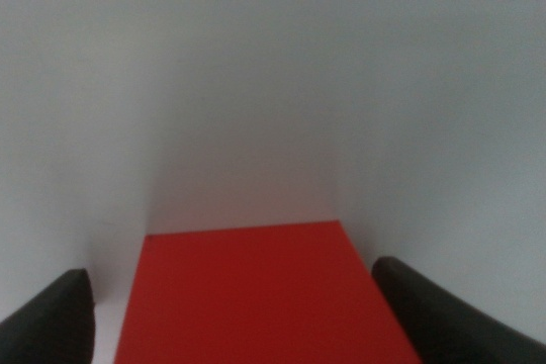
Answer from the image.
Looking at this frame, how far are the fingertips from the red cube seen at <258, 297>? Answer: 1.1 inches away.
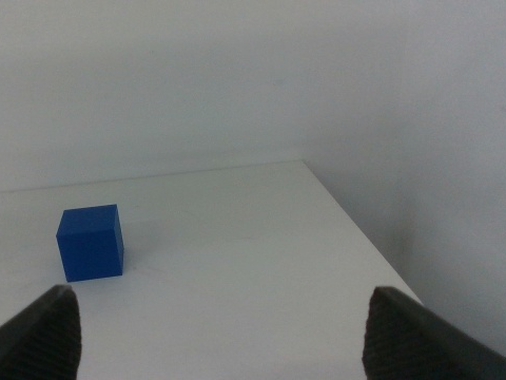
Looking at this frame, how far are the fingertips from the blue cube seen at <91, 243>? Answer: 13.0 inches away.
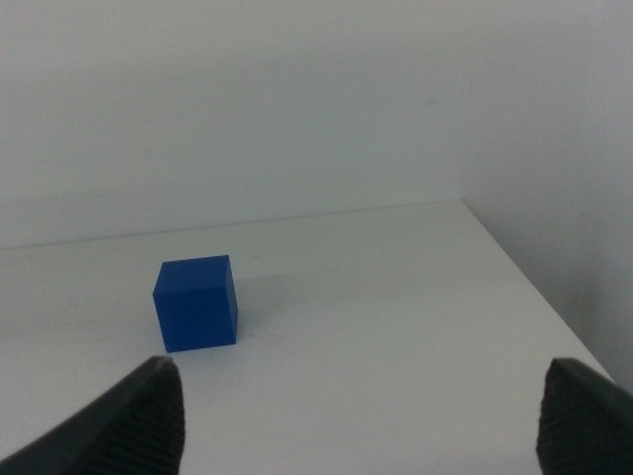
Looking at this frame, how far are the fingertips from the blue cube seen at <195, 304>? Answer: 13.0 inches away.
